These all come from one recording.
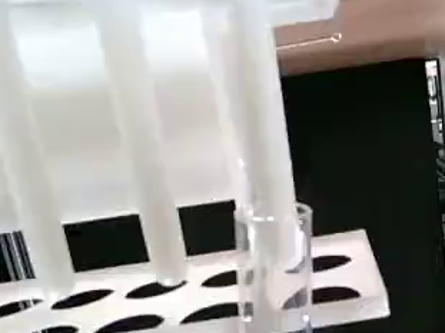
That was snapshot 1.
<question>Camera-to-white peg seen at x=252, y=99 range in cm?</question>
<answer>Approx. 11.9 centimeters</answer>
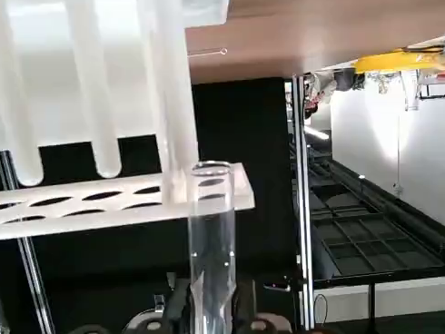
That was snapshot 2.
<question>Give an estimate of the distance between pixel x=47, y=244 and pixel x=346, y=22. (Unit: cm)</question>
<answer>Approx. 151.6 centimeters</answer>
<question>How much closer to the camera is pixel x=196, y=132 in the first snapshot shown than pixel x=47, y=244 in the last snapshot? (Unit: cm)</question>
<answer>130.7 centimeters</answer>
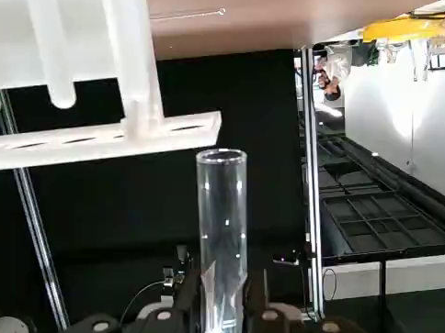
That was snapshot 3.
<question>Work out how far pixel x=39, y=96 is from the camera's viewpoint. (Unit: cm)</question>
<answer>Approx. 139.8 centimeters</answer>
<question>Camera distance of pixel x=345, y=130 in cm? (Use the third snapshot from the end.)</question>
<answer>Approx. 136.6 centimeters</answer>
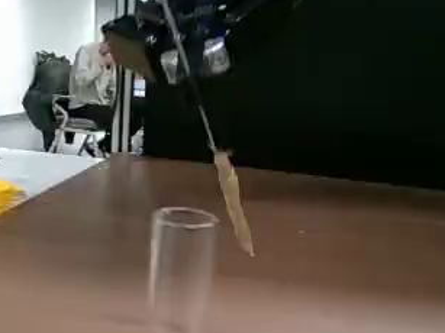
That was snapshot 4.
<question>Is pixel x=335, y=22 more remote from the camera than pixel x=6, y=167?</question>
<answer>Yes</answer>
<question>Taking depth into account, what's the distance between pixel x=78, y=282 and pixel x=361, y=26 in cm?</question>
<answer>Approx. 98.6 centimeters</answer>
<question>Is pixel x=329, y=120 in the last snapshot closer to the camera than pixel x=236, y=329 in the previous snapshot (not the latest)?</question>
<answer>No</answer>
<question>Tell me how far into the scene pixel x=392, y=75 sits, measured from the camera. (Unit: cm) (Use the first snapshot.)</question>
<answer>Approx. 132.8 centimeters</answer>
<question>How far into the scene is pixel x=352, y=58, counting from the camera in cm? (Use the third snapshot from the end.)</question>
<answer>Approx. 71.7 centimeters</answer>
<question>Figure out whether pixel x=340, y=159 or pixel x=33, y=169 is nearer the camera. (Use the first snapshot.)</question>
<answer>Pixel x=33, y=169</answer>
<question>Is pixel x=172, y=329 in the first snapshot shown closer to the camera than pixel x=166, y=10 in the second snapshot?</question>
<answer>No</answer>
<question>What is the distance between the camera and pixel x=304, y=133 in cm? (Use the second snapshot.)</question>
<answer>Approx. 137.1 centimeters</answer>
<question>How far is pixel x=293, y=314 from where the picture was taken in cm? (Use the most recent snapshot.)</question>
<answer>Approx. 52.9 centimeters</answer>
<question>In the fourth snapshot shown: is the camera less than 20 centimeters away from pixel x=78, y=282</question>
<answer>No</answer>
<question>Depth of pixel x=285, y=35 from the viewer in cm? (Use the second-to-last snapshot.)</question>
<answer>Approx. 76.3 centimeters</answer>
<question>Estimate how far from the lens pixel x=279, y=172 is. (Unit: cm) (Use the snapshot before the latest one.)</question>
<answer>Approx. 145.1 centimeters</answer>
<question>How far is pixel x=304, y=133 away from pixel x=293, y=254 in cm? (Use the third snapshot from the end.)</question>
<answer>Approx. 52.3 centimeters</answer>
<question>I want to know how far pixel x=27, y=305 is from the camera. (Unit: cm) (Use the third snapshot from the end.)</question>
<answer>Approx. 150.1 centimeters</answer>
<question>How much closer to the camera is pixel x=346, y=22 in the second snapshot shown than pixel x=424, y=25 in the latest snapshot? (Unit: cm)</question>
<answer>101.6 centimeters</answer>
